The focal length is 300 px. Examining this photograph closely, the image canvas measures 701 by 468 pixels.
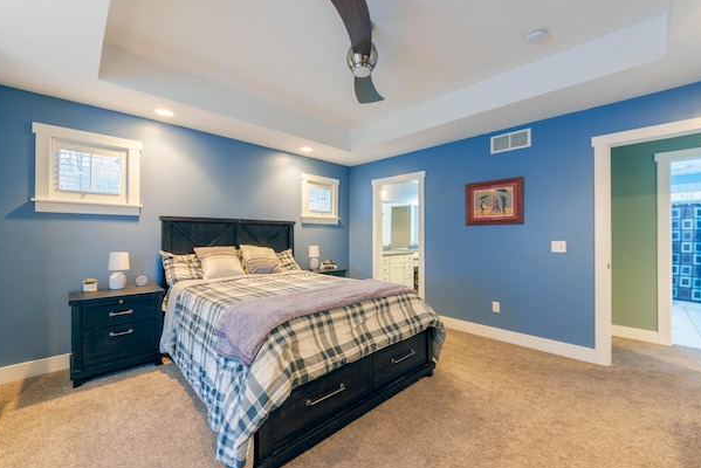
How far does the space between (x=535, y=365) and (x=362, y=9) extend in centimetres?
335

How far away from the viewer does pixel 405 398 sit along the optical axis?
231 centimetres

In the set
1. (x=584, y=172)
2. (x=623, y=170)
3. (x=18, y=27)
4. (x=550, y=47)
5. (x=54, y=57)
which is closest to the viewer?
(x=18, y=27)

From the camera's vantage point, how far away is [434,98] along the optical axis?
3.52 m

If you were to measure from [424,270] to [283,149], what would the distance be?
2739mm

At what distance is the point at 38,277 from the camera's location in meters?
2.60

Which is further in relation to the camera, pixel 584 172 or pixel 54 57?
pixel 584 172

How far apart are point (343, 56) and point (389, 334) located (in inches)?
93.8

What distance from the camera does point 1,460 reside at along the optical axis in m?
1.58

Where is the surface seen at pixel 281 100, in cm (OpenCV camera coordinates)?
(-82, -157, 350)

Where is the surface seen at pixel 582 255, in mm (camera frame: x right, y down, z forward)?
(2375, 225, 3139)

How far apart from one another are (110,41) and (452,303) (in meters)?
4.54

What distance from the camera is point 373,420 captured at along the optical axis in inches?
79.5

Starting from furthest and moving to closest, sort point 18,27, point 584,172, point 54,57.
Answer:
point 584,172
point 54,57
point 18,27

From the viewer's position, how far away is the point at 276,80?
3040 millimetres

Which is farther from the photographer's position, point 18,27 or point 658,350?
point 658,350

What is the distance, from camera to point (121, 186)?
10.00 ft

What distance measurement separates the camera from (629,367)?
9.54 ft

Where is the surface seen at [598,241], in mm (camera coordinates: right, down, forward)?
(2453, 78, 3035)

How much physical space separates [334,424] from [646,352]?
359cm

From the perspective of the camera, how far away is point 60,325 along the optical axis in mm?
2703

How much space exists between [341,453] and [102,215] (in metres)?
3.10

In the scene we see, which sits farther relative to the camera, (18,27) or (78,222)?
(78,222)
